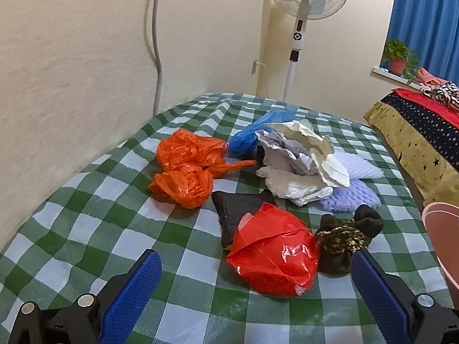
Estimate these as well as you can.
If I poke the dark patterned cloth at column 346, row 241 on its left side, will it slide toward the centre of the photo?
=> no
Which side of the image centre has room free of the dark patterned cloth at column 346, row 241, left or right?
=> left
